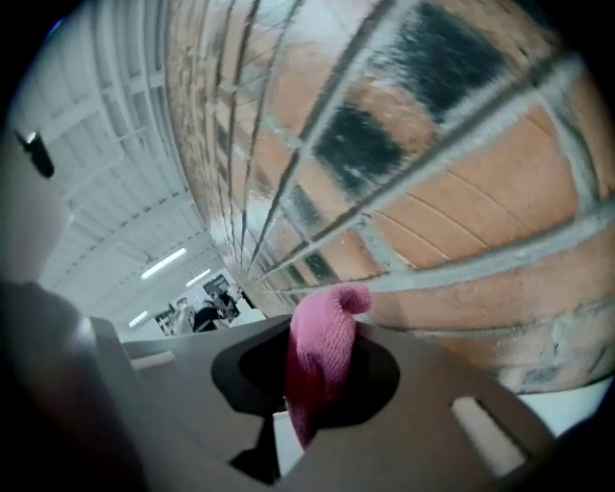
**Question:** How much distance separates the camera from point (275, 237)?
(A) 21.2 centimetres
(B) 46.1 centimetres
(C) 9.7 centimetres
(D) 100.3 centimetres
**Answer:** (A) 21.2 centimetres

**Question:** Determine whether point (186, 203) or point (305, 249) is closer to the camera.
(A) point (305, 249)
(B) point (186, 203)
**Answer:** (A) point (305, 249)

**Question:** Compute the depth of point (352, 161) in camera coordinates.
(A) 3.8 centimetres
(B) 7.6 centimetres
**Answer:** (B) 7.6 centimetres

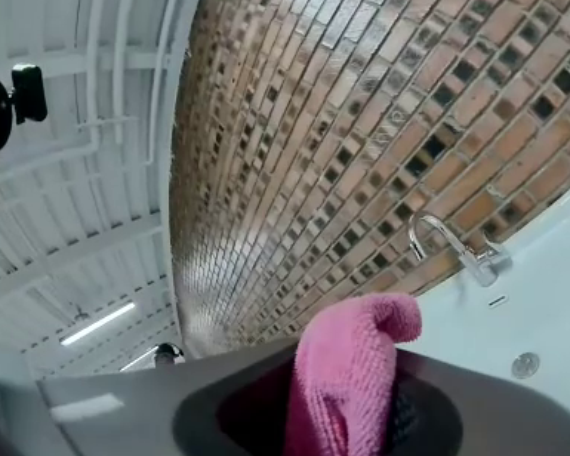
**Question:** How much distance separates the camera from the cloth near (345, 396)?
(A) 7.0 centimetres
(B) 14.4 centimetres
(C) 3.4 centimetres
**Answer:** (A) 7.0 centimetres

**Question:** Determine whether point (280, 88) or point (122, 322) is closer to the camera.
(A) point (280, 88)
(B) point (122, 322)
**Answer:** (A) point (280, 88)

**Question:** Compute the depth of point (144, 126) in camera coordinates.
(A) 154.2 centimetres
(B) 328.0 centimetres
**Answer:** (A) 154.2 centimetres

